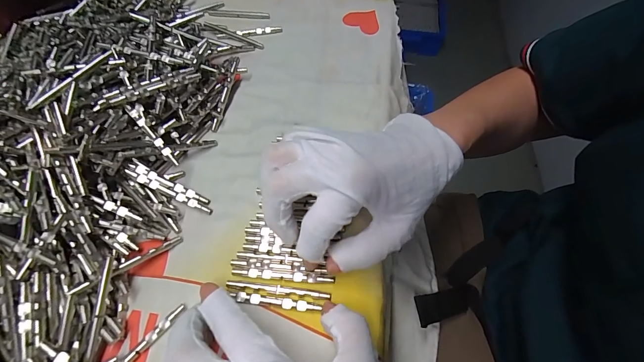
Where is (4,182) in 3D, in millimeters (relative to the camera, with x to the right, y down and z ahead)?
(-196, 1, 196)

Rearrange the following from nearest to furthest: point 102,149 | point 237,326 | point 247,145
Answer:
point 237,326, point 102,149, point 247,145

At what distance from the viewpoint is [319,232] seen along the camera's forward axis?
17.6cm

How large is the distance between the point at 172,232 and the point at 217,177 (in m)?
0.052

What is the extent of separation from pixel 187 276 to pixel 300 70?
0.683 feet

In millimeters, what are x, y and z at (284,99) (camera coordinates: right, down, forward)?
(-34, -75, 289)

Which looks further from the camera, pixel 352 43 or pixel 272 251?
pixel 352 43

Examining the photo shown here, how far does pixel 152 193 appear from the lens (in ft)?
0.767

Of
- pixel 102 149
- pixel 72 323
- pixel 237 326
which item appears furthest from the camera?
pixel 102 149

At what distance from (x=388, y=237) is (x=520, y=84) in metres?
0.208

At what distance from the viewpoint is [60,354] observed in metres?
0.177

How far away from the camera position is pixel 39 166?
0.673ft

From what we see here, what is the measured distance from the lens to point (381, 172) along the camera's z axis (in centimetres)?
17.7

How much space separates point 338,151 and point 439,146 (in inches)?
2.80

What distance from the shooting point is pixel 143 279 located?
21.5cm

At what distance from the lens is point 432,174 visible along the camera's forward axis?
0.642ft

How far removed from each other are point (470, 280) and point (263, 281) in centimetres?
25.3

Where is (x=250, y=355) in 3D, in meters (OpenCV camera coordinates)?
(-0.035, 0.086, 0.156)

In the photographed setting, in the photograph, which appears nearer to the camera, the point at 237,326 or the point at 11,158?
the point at 237,326

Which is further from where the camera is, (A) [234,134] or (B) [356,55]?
(B) [356,55]

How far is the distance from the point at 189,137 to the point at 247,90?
0.069 metres

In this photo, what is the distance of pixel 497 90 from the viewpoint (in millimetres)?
287

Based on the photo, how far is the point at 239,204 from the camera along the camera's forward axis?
241mm
